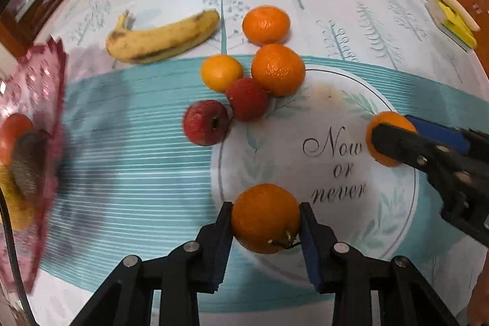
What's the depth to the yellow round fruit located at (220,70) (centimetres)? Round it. Approx. 15 cm
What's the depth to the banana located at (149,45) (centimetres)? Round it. Approx. 15 cm
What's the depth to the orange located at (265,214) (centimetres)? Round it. Approx. 10 cm
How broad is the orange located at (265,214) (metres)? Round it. Approx. 0.04 m
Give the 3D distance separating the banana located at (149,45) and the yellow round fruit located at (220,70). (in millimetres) Approx. 81 mm
